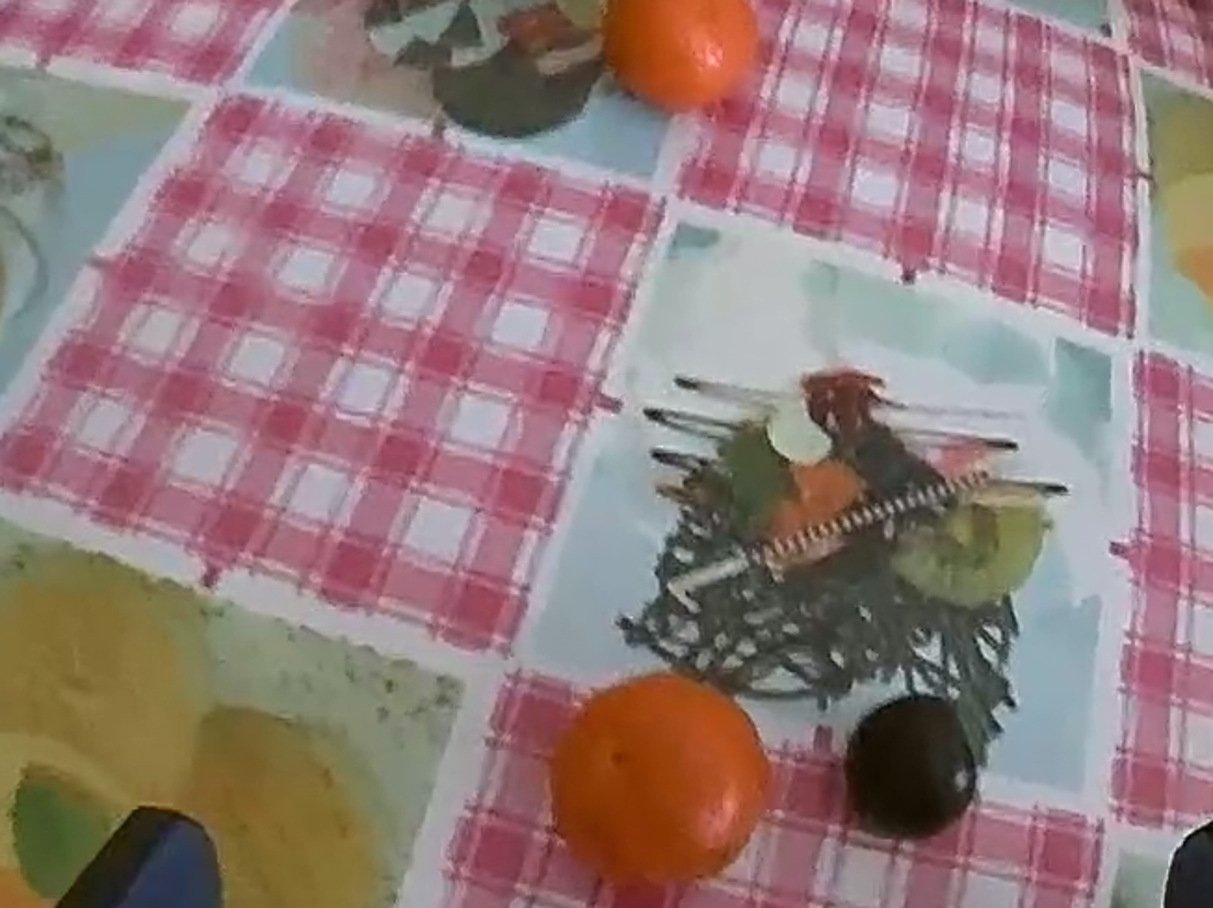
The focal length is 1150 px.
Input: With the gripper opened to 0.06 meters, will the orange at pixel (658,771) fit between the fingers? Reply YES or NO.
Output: YES.
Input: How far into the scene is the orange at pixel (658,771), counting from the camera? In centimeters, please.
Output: Maybe 17.9 centimeters.
